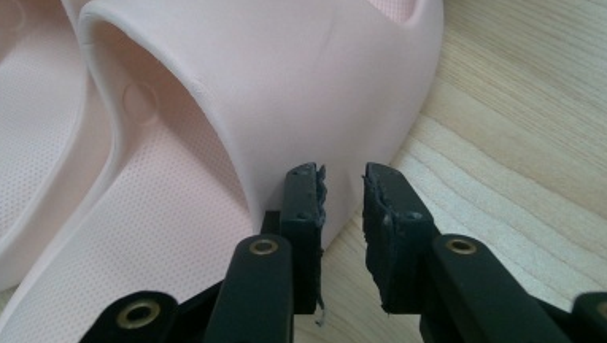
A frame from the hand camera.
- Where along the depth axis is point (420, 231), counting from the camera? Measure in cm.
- It's 7.3 centimetres away.
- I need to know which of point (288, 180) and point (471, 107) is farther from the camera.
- It's point (471, 107).
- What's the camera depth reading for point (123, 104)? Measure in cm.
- Maybe 13.6 centimetres.
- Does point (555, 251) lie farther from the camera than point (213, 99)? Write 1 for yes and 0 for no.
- 1
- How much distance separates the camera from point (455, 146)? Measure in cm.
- Close to 14.6 centimetres.
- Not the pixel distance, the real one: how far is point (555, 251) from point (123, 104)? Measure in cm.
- Around 17.4 centimetres, point to point.
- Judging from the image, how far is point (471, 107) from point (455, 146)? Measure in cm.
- Straight line: 2.1 centimetres.
